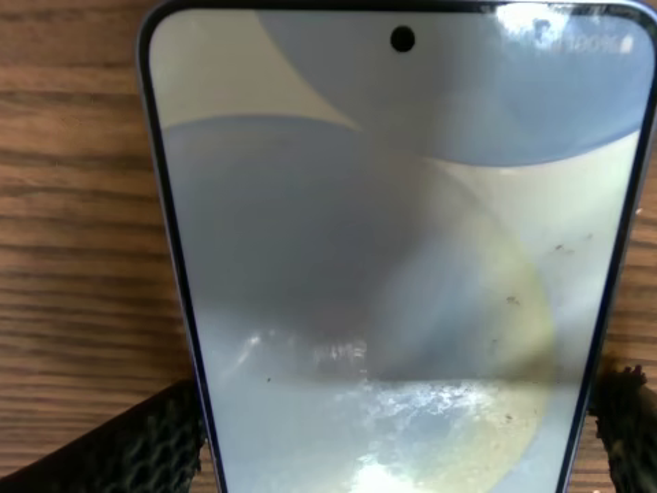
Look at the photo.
Prompt: on the wrist cam picture how far up or down is the phone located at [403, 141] from where the fingers aim
Response: 2.3 inches up

Prompt: How far must the arm move sideways so the gripper is aligned with the phone?
Response: 0.1 inches to the right

